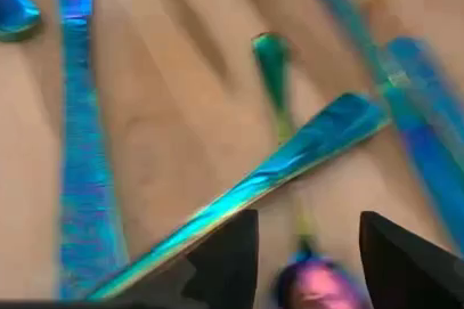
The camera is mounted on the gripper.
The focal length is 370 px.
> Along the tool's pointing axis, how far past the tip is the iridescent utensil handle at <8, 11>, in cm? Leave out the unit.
5.9
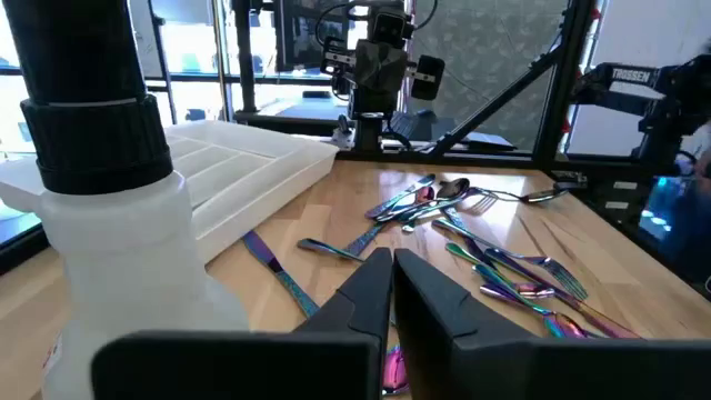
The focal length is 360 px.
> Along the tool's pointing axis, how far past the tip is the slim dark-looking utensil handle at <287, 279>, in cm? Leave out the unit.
23.3
